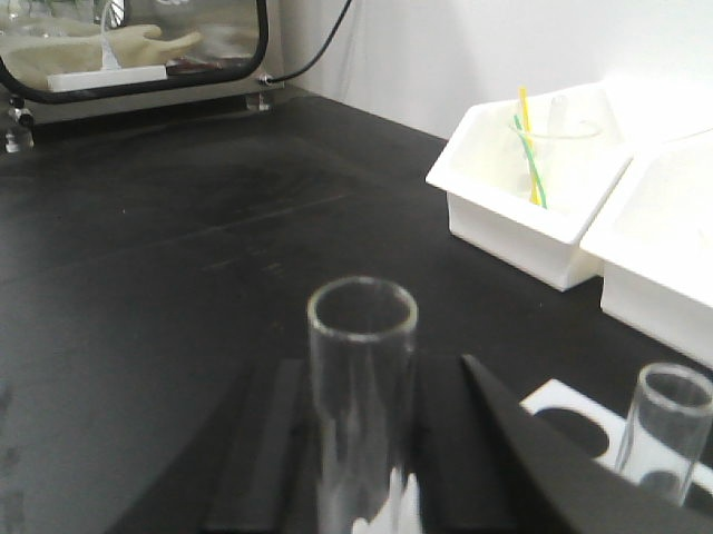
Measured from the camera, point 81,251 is 53.8 centimeters away.
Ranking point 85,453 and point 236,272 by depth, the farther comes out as point 236,272.
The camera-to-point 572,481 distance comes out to 6.8 centimeters.
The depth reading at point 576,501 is 6.3 centimeters.
